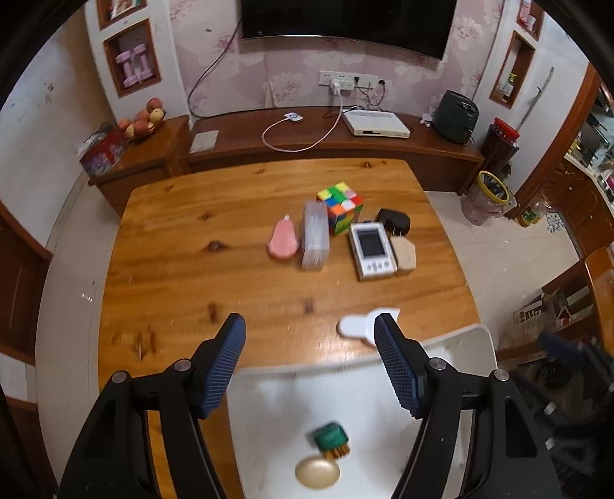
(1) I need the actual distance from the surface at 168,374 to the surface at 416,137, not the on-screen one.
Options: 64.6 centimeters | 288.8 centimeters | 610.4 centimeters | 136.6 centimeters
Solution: 136.6 centimeters
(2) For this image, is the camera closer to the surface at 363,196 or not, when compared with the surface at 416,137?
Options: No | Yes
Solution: Yes
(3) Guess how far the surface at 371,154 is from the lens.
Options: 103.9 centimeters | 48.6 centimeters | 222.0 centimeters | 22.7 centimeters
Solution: 103.9 centimeters
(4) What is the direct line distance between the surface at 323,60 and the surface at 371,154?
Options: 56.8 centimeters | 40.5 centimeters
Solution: 56.8 centimeters
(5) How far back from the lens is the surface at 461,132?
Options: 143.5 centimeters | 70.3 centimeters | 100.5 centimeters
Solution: 100.5 centimeters
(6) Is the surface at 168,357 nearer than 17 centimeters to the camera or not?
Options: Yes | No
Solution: No
